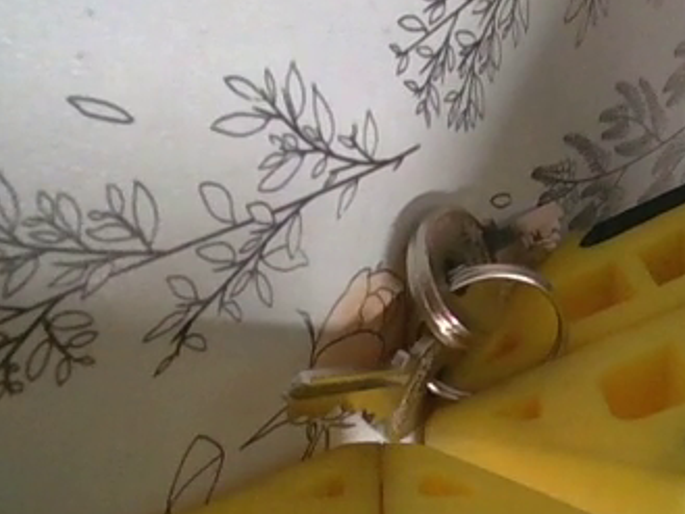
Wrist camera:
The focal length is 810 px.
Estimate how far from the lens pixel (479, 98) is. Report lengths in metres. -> Depth: 0.104 metres.
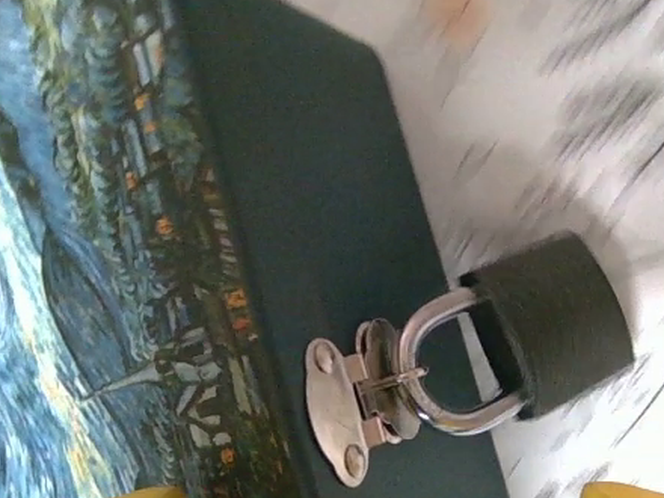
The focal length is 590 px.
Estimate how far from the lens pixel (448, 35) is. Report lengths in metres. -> Depth: 0.143 metres.
